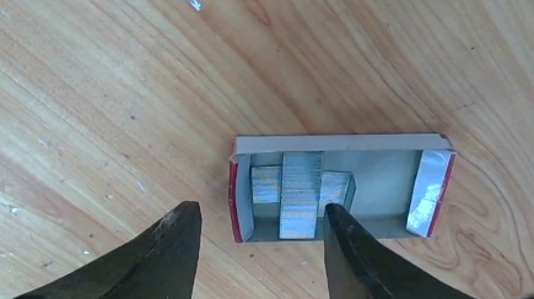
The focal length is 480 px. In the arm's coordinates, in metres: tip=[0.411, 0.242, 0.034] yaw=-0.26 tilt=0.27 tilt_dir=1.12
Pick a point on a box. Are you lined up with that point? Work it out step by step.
Box: at (389, 179)
Spot straight below the gripper: (260, 194)
Gap right in the picture ≈ 0.043 m
Gap up in the picture ≈ 0.005 m
Picture right, in the arm's axes = (cos(yaw), sin(yaw)) = (cos(-0.26), sin(-0.26)) = (0.966, -0.257)
Picture up, in the arm's axes = (-sin(yaw), cos(yaw)) = (0.257, 0.966)
Move = gap right × picture right + gap up × picture up = 0.043 × (0.966, -0.257) + 0.005 × (0.257, 0.966) = (0.043, -0.006) m
New position = tip + move = (0.411, 0.242) + (0.043, -0.006) = (0.454, 0.236) m
Length of the move = √(0.043² + (-0.006)²) = 0.043 m
Lined up (within 0.02 m)? 0.043 ≥ 0.02, so no
